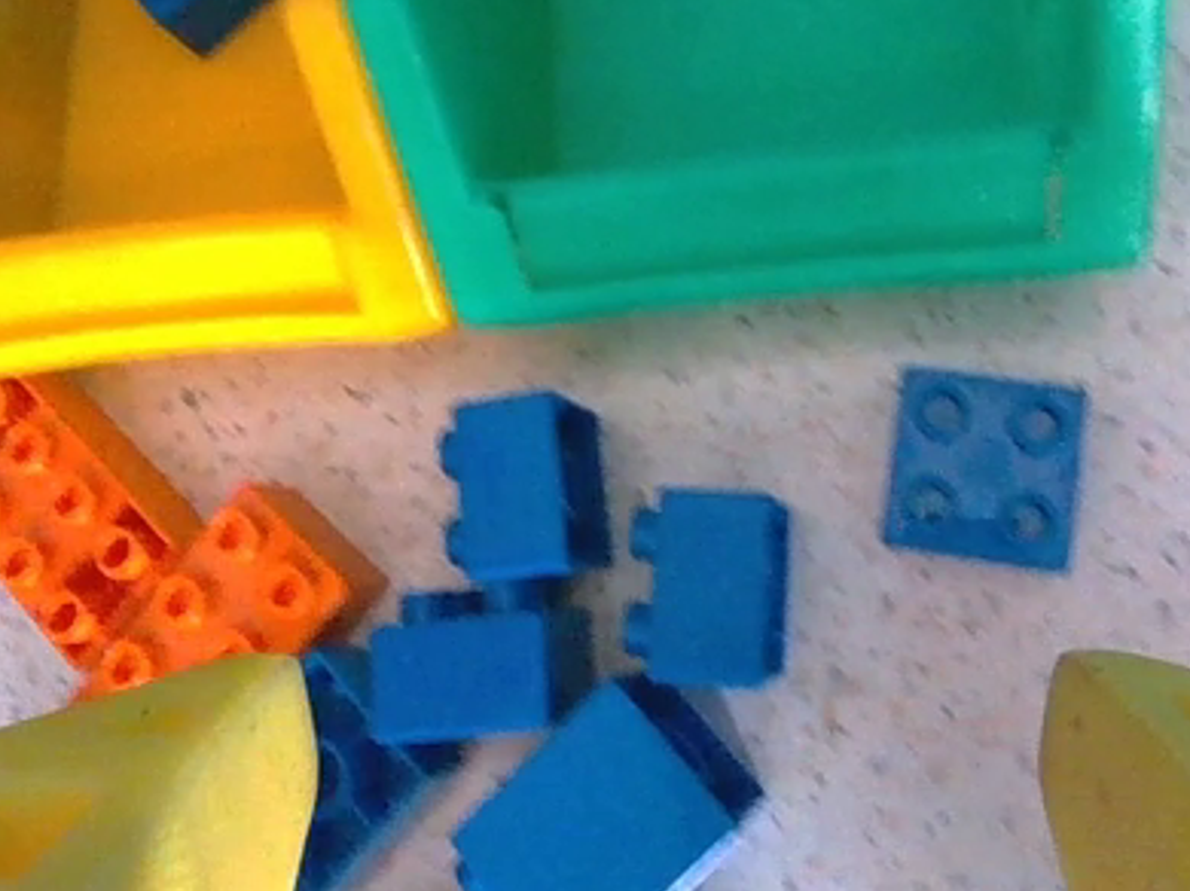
Does a 0.02 m opening suffice to grasp the small blue lego located at (990, 447) across its width?
no
Find the depth of the orange-red lego located at (74, 520). Tell me briefly.
Maybe 0.235 m.
The small blue lego located at (990, 447) or the yellow container located at (25, 187), which one's closer? Tell me briefly.
The small blue lego is in front.
Roughly how far is the small blue lego located at (990, 447) from the orange-red lego located at (74, 520) in the actual scene? Tell me briefly.
roughly 0.176 m
